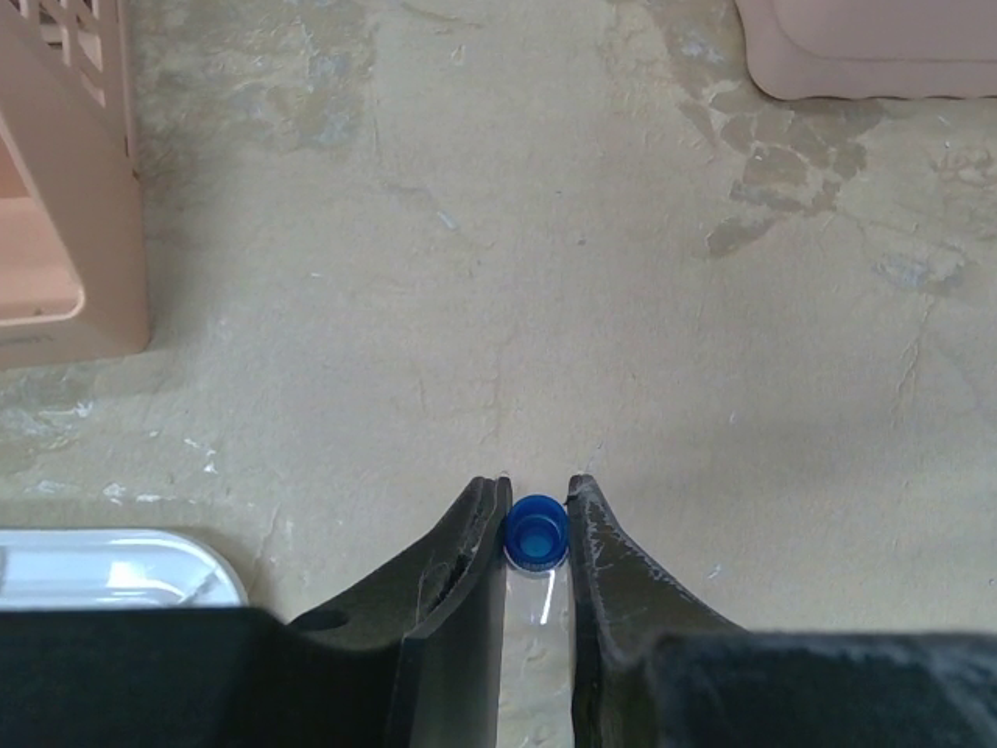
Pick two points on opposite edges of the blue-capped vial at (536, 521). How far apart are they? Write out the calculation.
Physical span ≈ 1.4 cm
Edges: (536, 494), (536, 571)
Span in the image = 571 - 494 = 77 px
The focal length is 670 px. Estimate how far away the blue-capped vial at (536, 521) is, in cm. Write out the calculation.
Distance = focal length × physical span / span in the image = 670 × 1.4 / 77 = 12.2 cm
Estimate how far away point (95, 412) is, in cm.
22.3
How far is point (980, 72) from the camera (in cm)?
28.0
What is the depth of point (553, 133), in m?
0.273
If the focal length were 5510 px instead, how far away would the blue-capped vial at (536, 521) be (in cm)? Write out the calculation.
Distance = focal length × physical span / span in the image = 5510 × 1.4 / 77 = 100.2 cm
